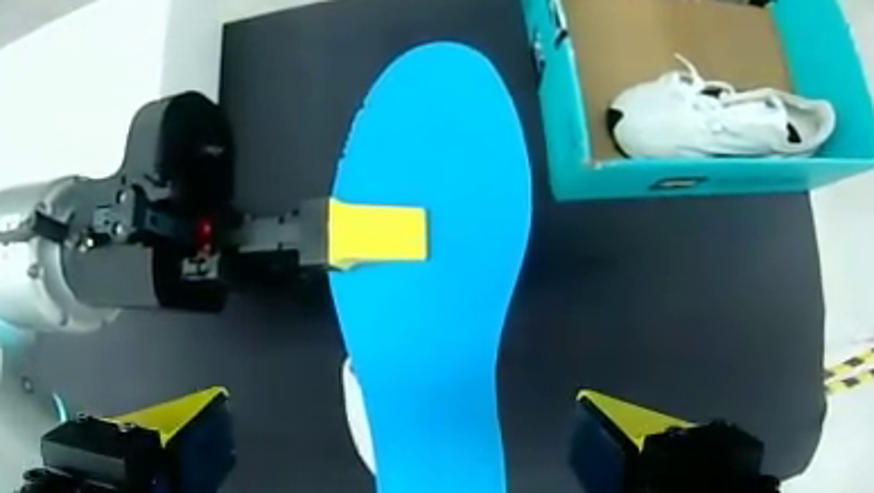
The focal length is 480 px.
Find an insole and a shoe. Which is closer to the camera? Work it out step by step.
Insole: pixel (434, 143), depth ≈ 20.6 cm
Shoe: pixel (680, 114), depth ≈ 44.2 cm
Comparison: 20.6 < 44.2
Closer: insole
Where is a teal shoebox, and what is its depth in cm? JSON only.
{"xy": [735, 3], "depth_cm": 51.1}
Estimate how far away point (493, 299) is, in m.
0.195
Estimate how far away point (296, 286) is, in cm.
54.6
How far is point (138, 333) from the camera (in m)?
0.566
